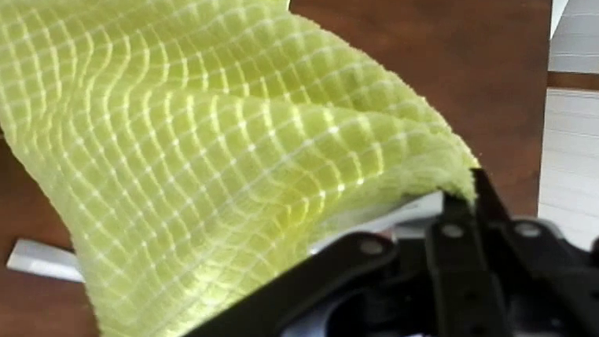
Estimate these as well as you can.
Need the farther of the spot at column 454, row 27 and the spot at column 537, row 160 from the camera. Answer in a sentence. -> I'd go with the spot at column 537, row 160.
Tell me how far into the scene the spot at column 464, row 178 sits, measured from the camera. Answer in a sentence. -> The camera is 15.4 cm from the spot at column 464, row 178.
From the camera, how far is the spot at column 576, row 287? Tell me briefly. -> Around 9.6 cm.
